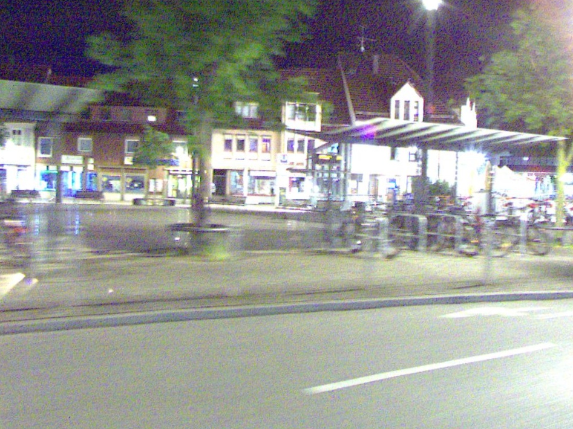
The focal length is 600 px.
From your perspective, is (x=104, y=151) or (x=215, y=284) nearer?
(x=215, y=284)

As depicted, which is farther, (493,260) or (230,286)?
(493,260)

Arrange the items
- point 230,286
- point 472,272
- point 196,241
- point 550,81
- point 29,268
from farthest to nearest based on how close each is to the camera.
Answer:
1. point 550,81
2. point 196,241
3. point 472,272
4. point 29,268
5. point 230,286

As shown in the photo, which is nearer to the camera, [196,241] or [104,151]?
[196,241]

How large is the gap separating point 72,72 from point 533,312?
171 feet

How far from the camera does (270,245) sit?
40.4 ft

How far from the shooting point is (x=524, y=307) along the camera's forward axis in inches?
313

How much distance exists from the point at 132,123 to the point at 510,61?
39.4 metres

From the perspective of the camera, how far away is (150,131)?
41.0 metres

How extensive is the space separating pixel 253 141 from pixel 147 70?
131 feet

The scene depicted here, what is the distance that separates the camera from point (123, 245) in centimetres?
1150

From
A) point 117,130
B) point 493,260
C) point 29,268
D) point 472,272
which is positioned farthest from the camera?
point 117,130

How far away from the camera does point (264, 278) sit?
27.8 feet

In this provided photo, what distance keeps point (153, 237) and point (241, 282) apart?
5.75 meters

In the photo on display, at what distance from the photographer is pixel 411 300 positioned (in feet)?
26.6

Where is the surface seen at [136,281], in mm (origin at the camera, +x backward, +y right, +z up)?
(-7878, -2030, -876)

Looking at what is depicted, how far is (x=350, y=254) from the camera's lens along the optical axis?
1138 centimetres

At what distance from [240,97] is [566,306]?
7.06m

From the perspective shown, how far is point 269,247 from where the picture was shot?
1219cm

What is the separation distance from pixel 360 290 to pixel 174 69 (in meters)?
5.72

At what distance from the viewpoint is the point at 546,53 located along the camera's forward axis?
15.8 m

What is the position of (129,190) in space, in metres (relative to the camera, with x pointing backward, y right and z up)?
(-50.20, -13.57, 1.94)

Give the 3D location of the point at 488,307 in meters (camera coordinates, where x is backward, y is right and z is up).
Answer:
(-7.86, 2.50, -1.12)
